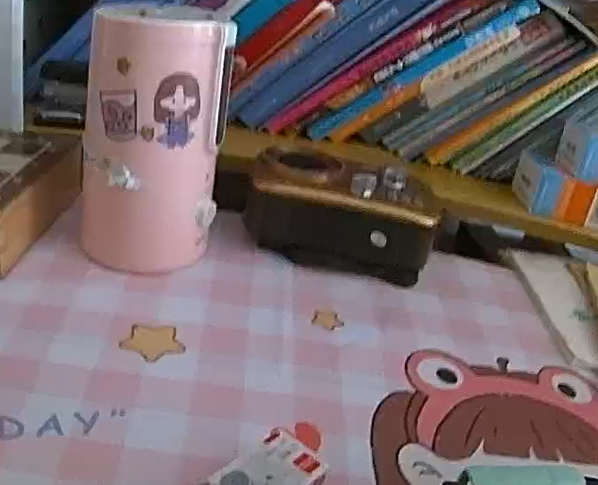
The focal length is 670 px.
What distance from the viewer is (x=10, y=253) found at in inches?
15.01

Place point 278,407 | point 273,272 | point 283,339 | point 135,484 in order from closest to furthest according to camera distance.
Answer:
point 135,484, point 278,407, point 283,339, point 273,272

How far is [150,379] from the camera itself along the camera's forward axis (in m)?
0.32

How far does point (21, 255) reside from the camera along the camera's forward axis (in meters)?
0.40

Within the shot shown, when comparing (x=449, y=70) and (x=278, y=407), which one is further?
(x=449, y=70)

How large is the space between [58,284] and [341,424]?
7.40 inches

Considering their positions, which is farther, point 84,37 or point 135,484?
point 84,37

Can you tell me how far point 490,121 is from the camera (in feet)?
1.83

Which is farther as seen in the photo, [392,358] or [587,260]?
[587,260]

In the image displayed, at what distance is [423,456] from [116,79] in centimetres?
25.6

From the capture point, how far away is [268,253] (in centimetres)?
45.7

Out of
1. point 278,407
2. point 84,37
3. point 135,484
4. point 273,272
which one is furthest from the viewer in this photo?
point 84,37

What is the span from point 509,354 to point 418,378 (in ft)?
0.26

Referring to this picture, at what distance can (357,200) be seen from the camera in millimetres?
435

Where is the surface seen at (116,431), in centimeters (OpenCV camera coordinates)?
(-8.2, 8.4, 28.2)

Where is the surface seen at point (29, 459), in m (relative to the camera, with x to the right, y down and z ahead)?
(-0.115, 0.090, 0.255)

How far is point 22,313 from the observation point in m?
0.35

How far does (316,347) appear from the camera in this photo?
37.0cm

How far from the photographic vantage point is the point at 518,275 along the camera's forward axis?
510 millimetres

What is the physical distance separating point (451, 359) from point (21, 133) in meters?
0.35

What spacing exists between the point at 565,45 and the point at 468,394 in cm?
34.1

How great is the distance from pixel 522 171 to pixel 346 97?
0.532 feet

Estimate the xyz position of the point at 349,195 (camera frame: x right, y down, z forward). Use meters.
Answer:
(0.033, -0.031, 0.436)
